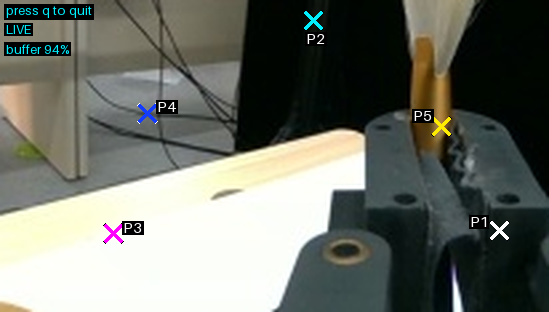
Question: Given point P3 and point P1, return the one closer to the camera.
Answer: point P1

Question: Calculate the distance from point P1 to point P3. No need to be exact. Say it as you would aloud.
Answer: eighteen inches

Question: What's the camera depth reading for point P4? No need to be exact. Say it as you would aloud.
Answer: ninety-four inches

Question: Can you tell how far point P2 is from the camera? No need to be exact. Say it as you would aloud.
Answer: sixty inches

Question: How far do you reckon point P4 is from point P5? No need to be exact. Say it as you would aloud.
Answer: ninety-two inches

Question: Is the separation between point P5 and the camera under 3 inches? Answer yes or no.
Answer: no

